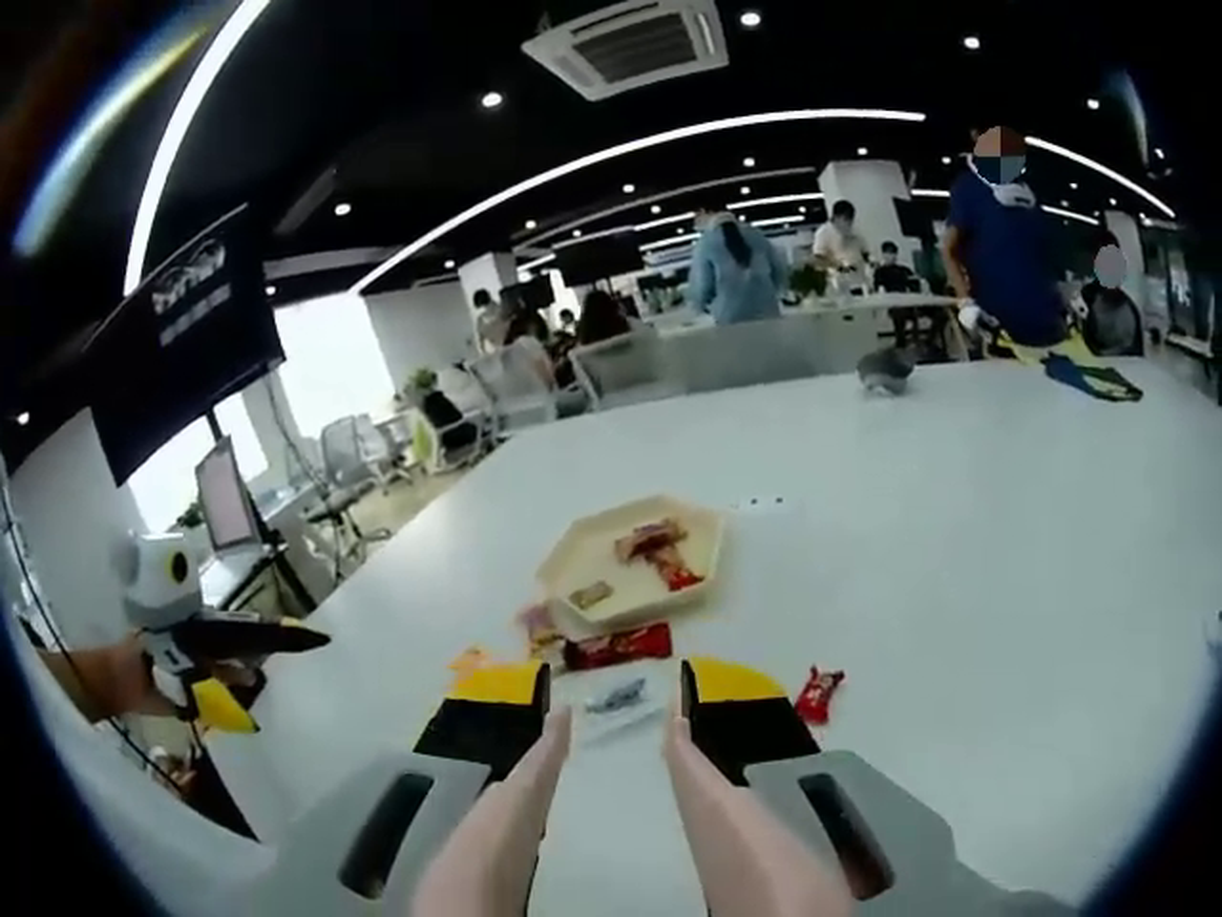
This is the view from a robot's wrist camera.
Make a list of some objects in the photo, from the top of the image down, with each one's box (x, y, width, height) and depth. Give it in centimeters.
- black wall-mounted television: [894, 199, 42, 42]; 226.1 cm
- black wall-mounted television: [556, 233, 87, 54]; 260.4 cm
- black wall-mounted television: [500, 275, 54, 36]; 361.8 cm
- office chair: [569, 329, 115, 82]; 190.4 cm
- office chair: [468, 346, 90, 93]; 221.6 cm
- gray computer mouse: [857, 346, 58, 49]; 67.7 cm
- office chair: [376, 411, 36, 46]; 415.0 cm
- office chair: [412, 413, 75, 61]; 242.2 cm
- office chair: [307, 415, 96, 152]; 243.1 cm
- beige octagonal tray: [537, 495, 187, 132]; 48.4 cm
- red snack packet: [647, 544, 58, 48]; 42.0 cm
- red snack packet: [563, 623, 109, 48]; 33.2 cm
- red snack packet: [794, 667, 50, 59]; 22.6 cm

